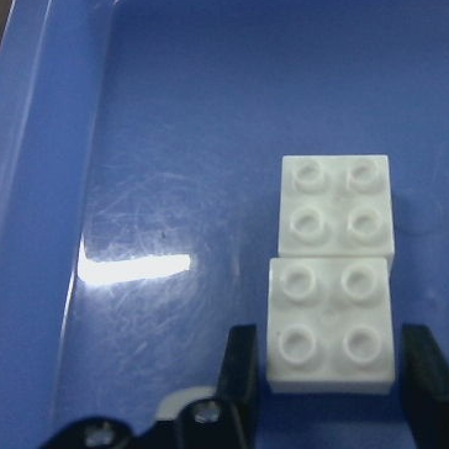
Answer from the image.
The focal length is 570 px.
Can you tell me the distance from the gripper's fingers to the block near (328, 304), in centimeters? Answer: 2 cm
